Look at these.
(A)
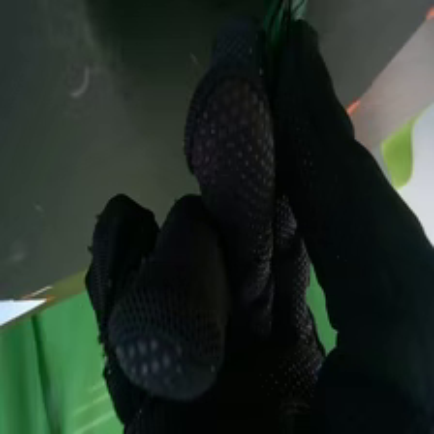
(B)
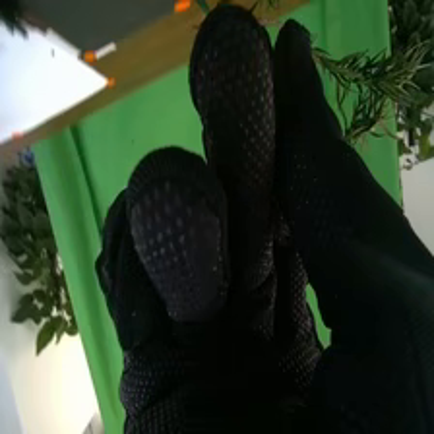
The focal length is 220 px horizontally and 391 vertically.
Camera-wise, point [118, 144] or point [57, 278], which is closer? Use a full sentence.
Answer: From the camera's viewpoint, the closer of point [118, 144] and point [57, 278] is point [118, 144].
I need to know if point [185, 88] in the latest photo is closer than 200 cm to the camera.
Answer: yes
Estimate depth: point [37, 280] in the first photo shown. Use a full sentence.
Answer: In camera coordinates, point [37, 280] in the first photo shown has a depth of 26.6 cm.
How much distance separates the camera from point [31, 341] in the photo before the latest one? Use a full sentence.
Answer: Point [31, 341] in the photo before the latest one appears at a camera distance of 116.2 cm.
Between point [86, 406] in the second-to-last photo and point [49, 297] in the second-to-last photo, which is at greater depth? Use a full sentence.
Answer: Seen from the camera, of point [86, 406] in the second-to-last photo and point [49, 297] in the second-to-last photo the further one is point [86, 406] in the second-to-last photo.
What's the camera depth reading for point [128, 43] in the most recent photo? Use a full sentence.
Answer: In camera coordinates, point [128, 43] in the most recent photo has a depth of 26.4 cm.
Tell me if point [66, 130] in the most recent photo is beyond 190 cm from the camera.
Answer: no
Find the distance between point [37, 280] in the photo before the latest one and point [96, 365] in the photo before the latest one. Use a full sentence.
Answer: As the crow flies, point [37, 280] in the photo before the latest one to point [96, 365] in the photo before the latest one is 109.9 cm.
